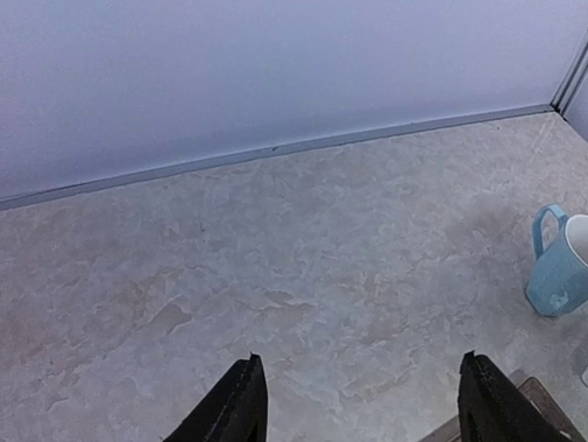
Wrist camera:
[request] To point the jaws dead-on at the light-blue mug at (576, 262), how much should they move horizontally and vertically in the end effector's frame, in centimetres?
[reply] right: 22.0; down: 15.3
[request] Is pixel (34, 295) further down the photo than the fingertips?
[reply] no
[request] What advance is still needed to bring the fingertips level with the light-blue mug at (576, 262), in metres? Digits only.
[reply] 0.225
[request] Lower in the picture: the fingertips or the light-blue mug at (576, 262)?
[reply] the fingertips
